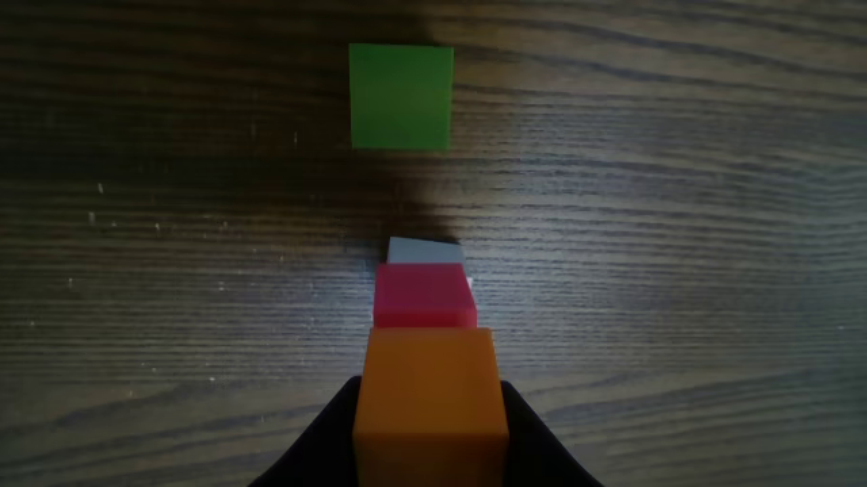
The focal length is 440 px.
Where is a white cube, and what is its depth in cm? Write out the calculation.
Position in the image: (426, 250)
Edge pixels: (388, 250), (461, 251)
Span in pixels = sqrt((461 - 388)^2 + (251 - 250)^2) = 73 px
True span ≈ 2.6 cm
Distance from the camera = focal length * true span / span in pixels = 440 * 2.6 / 73 = 15.7 cm
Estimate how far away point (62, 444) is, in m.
0.178
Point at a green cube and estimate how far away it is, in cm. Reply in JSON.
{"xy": [401, 94], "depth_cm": 11.0}
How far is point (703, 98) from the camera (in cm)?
14.3
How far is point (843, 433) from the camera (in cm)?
20.9
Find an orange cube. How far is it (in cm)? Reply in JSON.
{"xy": [432, 397], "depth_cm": 7.8}
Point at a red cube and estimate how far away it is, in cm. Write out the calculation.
Position in the image: (426, 294)
Edge pixels: (375, 296), (472, 296)
Span in pixels = 472 - 375 = 97 px
True span ≈ 2.4 cm
Distance from the camera = focal length * true span / span in pixels = 440 * 2.4 / 97 = 10.9 cm
